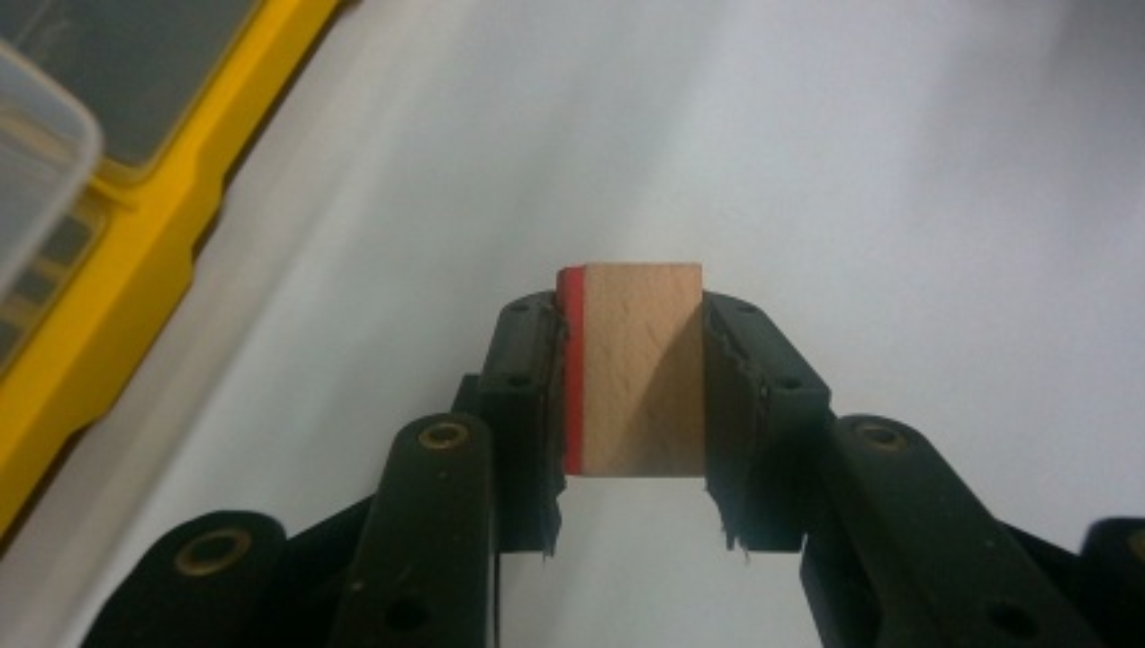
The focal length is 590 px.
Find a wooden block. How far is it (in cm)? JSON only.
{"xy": [630, 303], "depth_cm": 9.0}
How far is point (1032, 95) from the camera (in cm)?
20.5
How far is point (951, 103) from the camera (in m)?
0.20
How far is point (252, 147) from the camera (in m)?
0.20
